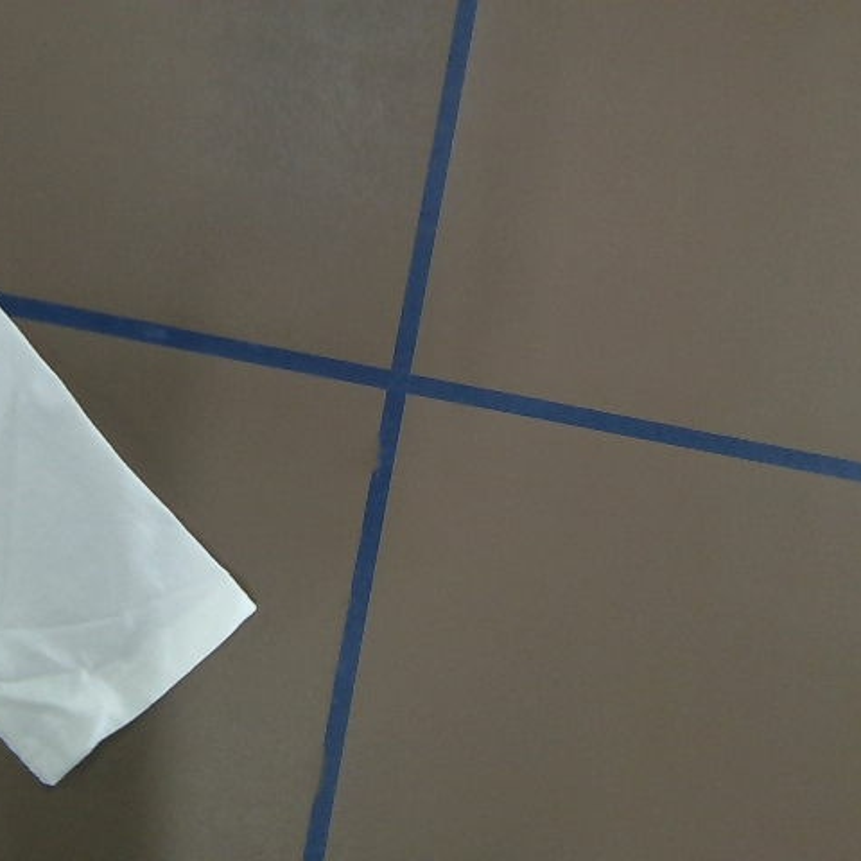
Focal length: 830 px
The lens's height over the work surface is 40.6 cm.
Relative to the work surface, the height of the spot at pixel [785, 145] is 0.0 cm.
